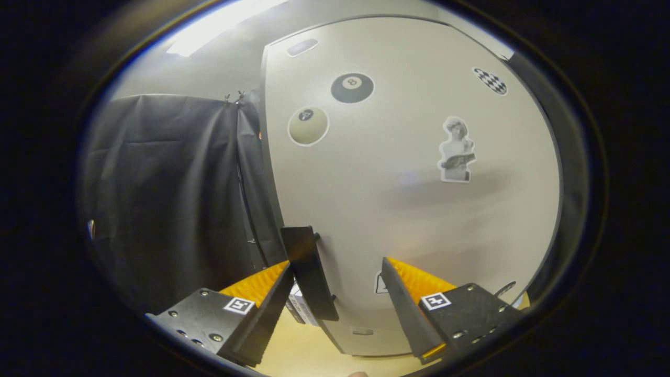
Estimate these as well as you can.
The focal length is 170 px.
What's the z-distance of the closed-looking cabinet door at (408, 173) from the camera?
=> 12.4 cm
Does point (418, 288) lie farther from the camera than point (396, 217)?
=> nope
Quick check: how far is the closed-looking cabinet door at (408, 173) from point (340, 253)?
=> 9.7 cm
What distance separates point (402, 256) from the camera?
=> 13.3 cm
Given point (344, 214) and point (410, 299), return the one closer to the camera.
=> point (410, 299)
